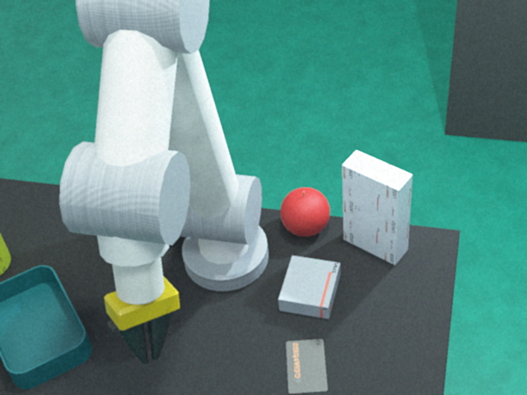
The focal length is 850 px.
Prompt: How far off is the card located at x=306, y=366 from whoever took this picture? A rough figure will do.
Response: About 121 centimetres

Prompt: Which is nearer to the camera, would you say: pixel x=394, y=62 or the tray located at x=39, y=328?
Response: The tray located at x=39, y=328

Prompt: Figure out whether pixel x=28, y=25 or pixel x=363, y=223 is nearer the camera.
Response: Pixel x=363, y=223

